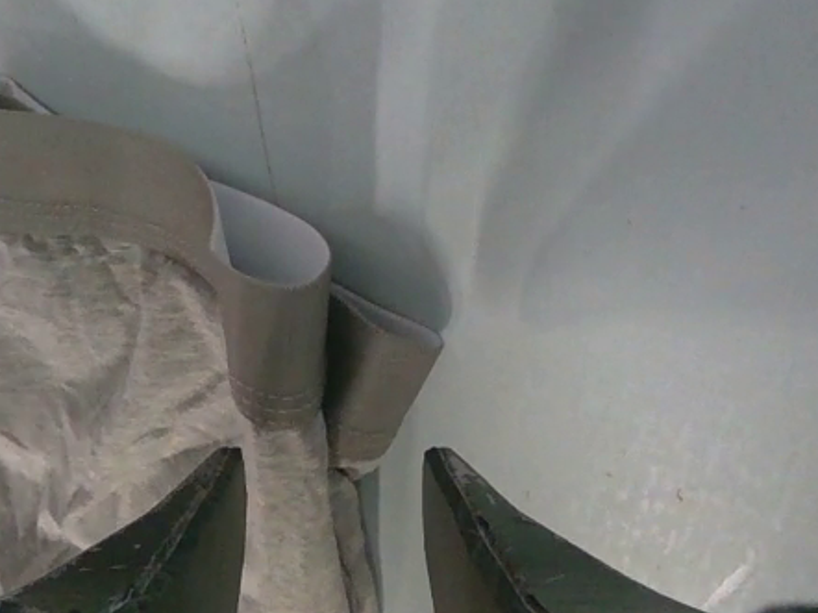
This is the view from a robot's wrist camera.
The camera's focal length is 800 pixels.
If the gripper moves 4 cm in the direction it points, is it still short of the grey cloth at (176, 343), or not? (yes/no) Yes.
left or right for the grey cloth Left.
